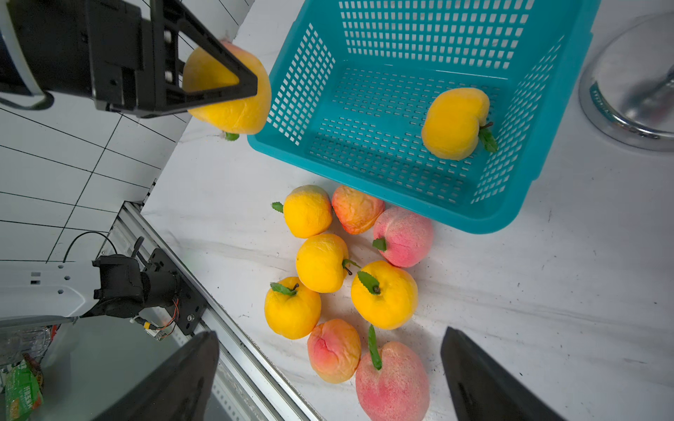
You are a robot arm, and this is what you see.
If I'm looking through this camera, how far away is the pink peach @ (333, 344)? No need to be exact. 28 centimetres
